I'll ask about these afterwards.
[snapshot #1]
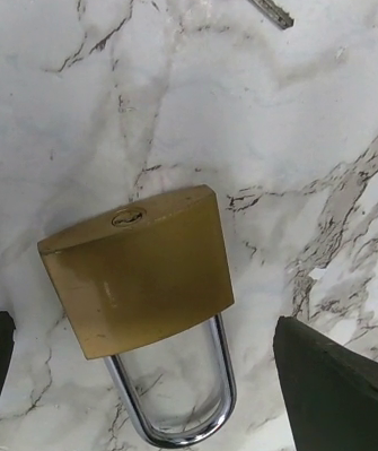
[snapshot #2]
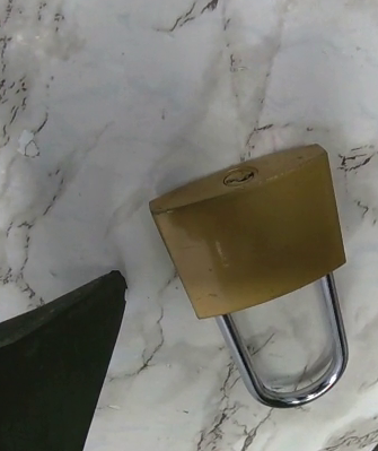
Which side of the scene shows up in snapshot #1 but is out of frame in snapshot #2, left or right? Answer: Right
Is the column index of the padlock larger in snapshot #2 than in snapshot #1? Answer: Yes
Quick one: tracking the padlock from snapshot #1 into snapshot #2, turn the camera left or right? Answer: Right
